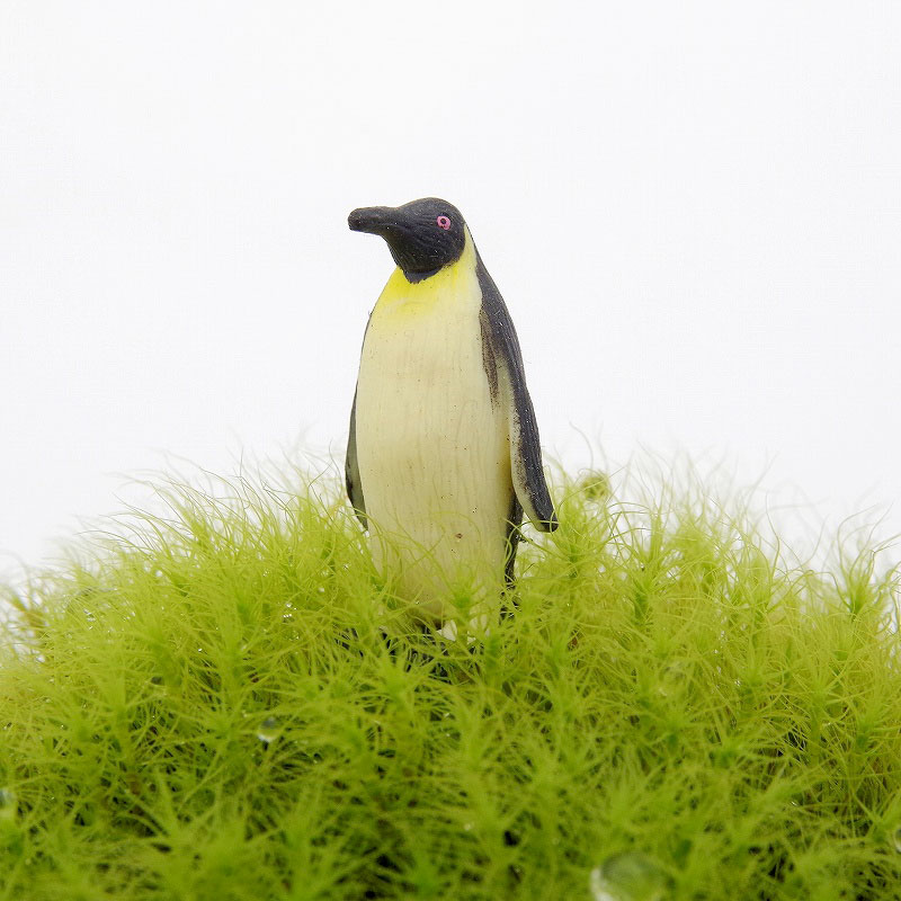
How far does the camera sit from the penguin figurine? approx. 11.4 centimeters
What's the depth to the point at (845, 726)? approx. 10.8 centimeters
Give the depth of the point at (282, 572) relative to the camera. approx. 11.3 centimeters
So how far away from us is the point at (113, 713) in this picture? approx. 10.2 centimeters
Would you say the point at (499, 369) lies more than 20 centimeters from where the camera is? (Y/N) N
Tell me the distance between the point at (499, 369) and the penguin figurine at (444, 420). approx. 0.6 centimeters
